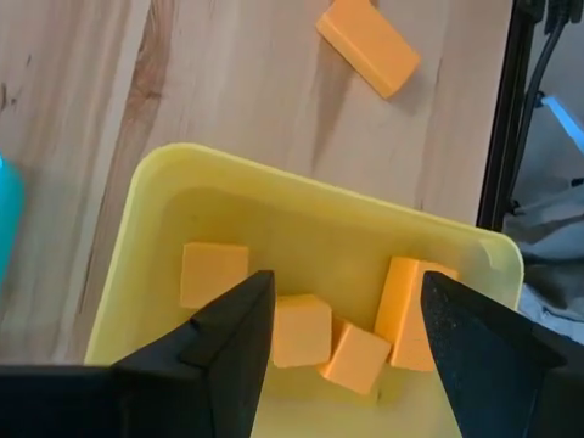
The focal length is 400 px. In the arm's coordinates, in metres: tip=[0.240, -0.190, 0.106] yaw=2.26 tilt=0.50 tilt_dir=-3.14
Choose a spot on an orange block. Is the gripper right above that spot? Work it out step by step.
Orange block: pixel (304, 312)
Going straight down, the gripper lands at: (267, 262)
Offset right in the image ≈ 0.014 m
Offset up in the image ≈ -0.024 m
Image right, in the arm's axes = (cos(yaw), sin(yaw)) = (cos(2.26), sin(2.26)) = (-0.636, 0.772)
Image up, in the arm's axes = (-sin(yaw), cos(yaw)) = (-0.772, -0.636)
Move = offset right × image right + offset up × image up = 0.014 × (-0.636, 0.772) + (-0.024) × (-0.772, -0.636) = (0.010, 0.026) m
Target = tip + move = (0.240, -0.190) + (0.010, 0.026) = (0.250, -0.164) m
Length of the move = √(0.010² + 0.026²) = 0.028 m
Lined up (within 0.02 m)? 0.028 ≥ 0.02, so no
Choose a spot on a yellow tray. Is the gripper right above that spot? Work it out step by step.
Yellow tray: pixel (323, 235)
Going straight down, the gripper lands at: (267, 262)
Offset right in the image ≈ 0.033 m
Offset up in the image ≈ 0.015 m
Image right, in the arm's axes = (cos(yaw), sin(yaw)) = (cos(2.26), sin(2.26)) = (-0.636, 0.772)
Image up, in the arm's axes = (-sin(yaw), cos(yaw)) = (-0.772, -0.636)
Move = offset right × image right + offset up × image up = 0.033 × (-0.636, 0.772) + 0.015 × (-0.772, -0.636) = (-0.033, 0.016) m
Target = tip + move = (0.240, -0.190) + (-0.033, 0.016) = (0.207, -0.174) m
Length of the move = √((-0.033)² + 0.016²) = 0.037 m
Lined up (within 0.02 m)? 0.037 ≥ 0.02, so no
